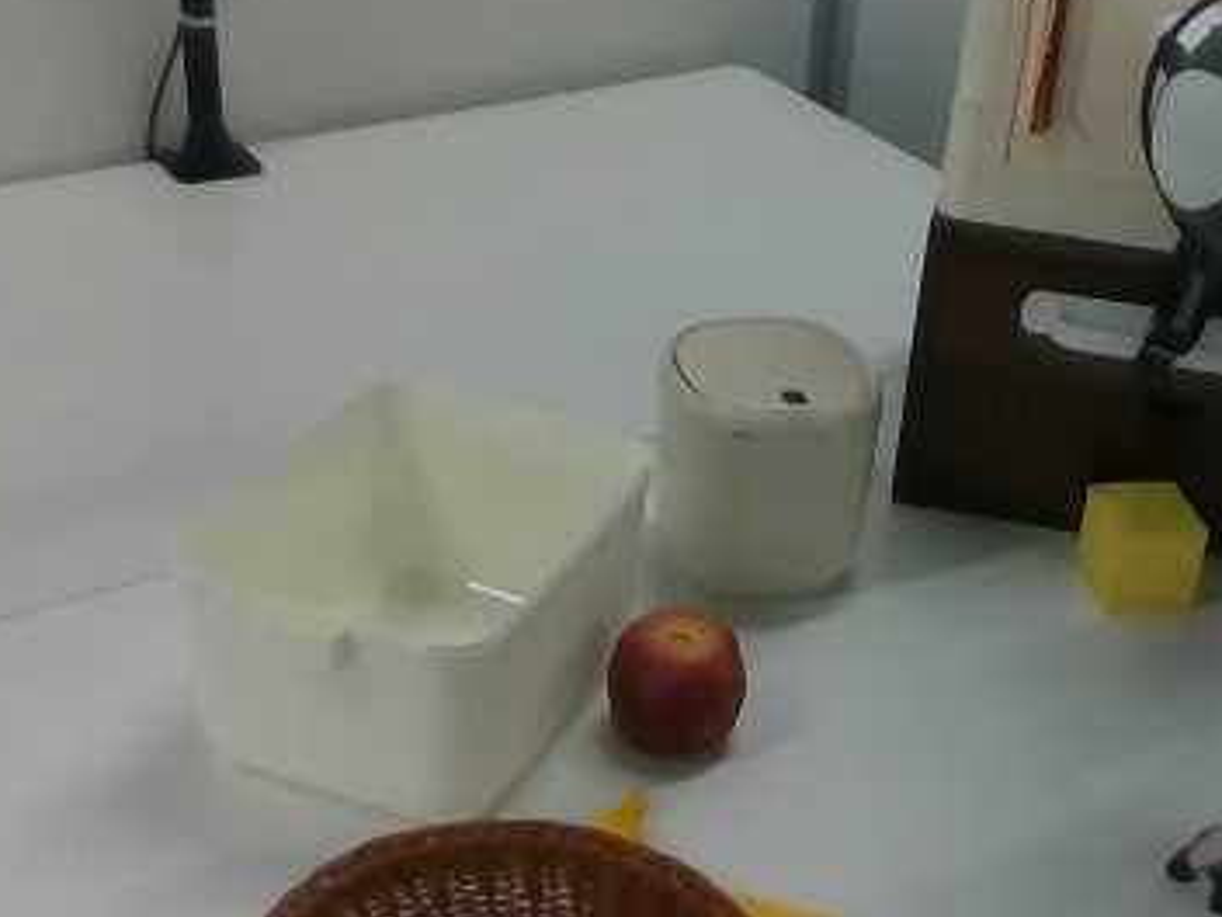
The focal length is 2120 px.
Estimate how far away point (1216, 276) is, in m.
1.206
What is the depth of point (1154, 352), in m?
1.294
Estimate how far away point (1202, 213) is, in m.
1.010
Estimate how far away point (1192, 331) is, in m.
1.212
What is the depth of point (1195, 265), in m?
1.207
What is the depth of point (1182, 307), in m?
1.211
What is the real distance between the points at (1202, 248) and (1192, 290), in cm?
2.6
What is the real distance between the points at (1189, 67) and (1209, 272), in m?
0.224
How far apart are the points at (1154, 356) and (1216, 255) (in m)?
0.111
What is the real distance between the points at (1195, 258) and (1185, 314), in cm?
3.2
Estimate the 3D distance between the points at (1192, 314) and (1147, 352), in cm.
9.6
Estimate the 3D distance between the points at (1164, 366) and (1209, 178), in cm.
31.4
